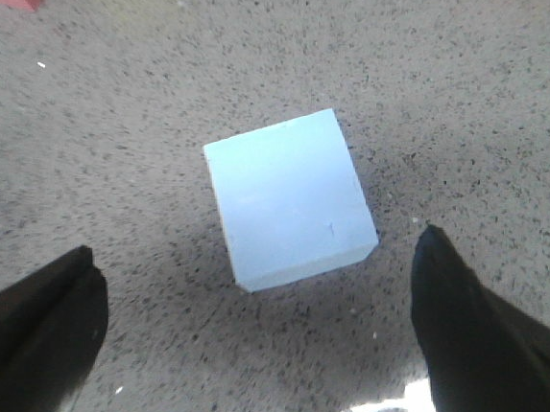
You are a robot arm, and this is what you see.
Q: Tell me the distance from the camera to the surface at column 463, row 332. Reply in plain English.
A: Around 9.0 centimeters.
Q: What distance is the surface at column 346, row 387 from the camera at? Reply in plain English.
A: 22.9 centimeters.
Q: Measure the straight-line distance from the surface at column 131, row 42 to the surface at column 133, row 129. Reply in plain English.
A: About 6.0 centimeters, straight-line.
